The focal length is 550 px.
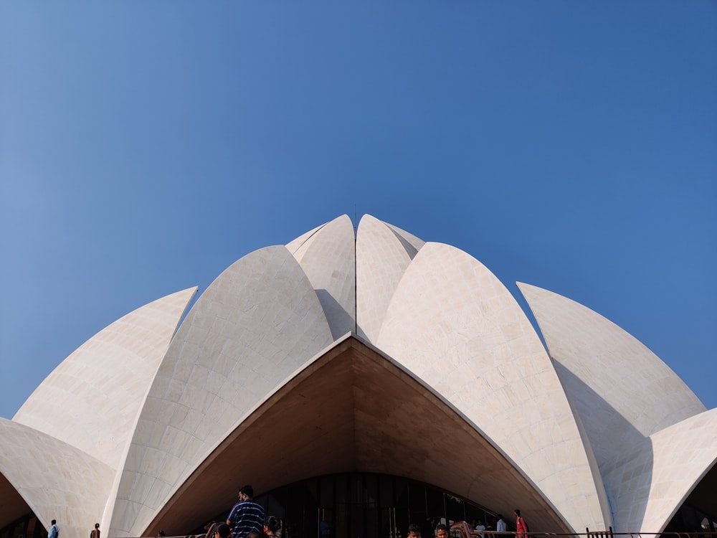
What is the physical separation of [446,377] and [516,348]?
72.6 inches

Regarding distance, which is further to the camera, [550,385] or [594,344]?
[594,344]

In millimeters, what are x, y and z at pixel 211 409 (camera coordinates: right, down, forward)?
(-3455, 3287, 12992)

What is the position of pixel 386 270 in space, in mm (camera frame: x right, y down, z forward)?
(997, 38, 19500)

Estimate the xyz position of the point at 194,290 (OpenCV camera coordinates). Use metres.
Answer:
(-5.43, 0.70, 18.38)

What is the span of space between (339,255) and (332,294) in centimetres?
215

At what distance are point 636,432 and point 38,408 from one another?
16054mm

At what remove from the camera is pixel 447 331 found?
14062mm

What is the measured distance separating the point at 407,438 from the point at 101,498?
696cm

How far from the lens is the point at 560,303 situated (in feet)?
58.0

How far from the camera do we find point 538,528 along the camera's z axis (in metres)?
12.1

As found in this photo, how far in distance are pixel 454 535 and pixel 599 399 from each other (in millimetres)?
5224

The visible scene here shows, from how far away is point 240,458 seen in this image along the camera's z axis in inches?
465

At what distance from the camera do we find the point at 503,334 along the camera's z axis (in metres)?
13.1

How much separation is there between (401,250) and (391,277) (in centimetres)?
175

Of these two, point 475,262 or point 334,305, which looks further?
point 334,305

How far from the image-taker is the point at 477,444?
11.1 meters

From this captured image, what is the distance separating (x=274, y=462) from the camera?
43.9ft

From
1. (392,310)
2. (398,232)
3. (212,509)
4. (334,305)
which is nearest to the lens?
(212,509)

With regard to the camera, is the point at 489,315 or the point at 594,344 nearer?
the point at 489,315

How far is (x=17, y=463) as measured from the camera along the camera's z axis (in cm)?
1141

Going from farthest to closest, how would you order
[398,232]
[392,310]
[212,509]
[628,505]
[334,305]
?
[398,232] > [334,305] > [392,310] > [212,509] > [628,505]

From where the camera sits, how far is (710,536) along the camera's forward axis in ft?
49.0
